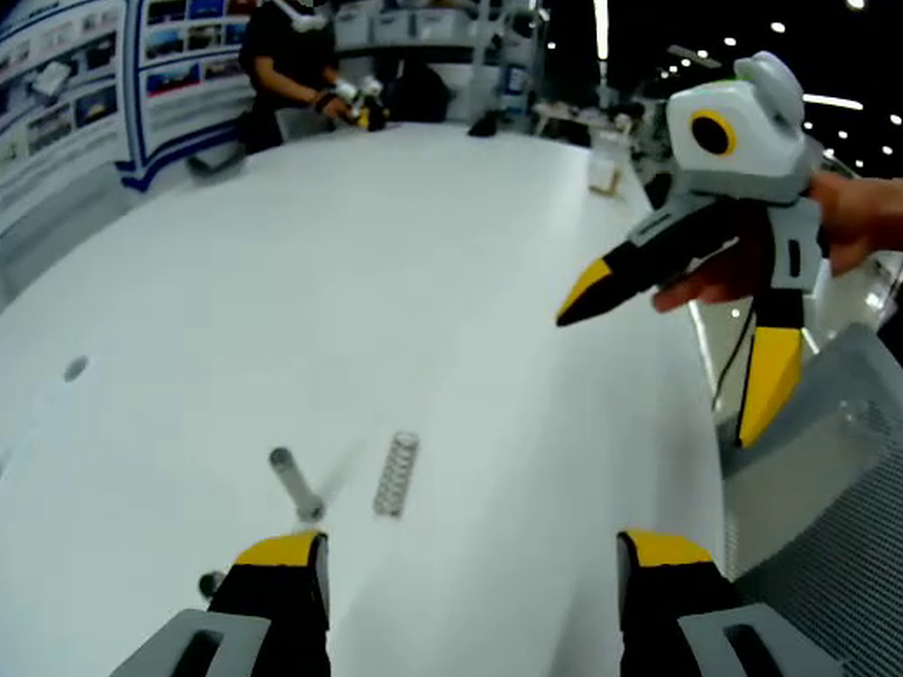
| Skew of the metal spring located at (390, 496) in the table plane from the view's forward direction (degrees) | 8 |
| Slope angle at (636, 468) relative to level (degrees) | 0 |
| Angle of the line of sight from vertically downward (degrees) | 51 |
